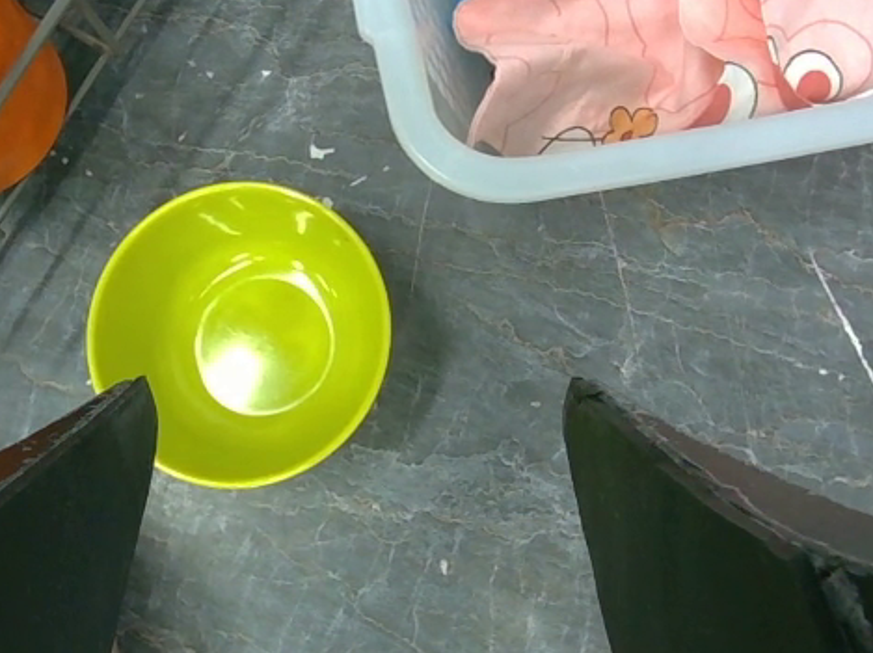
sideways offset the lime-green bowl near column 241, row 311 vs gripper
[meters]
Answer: 0.051 left
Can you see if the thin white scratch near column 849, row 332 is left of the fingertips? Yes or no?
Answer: no
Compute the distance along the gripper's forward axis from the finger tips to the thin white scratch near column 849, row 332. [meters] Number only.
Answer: 0.113
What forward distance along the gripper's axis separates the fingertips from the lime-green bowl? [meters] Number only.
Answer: 0.130
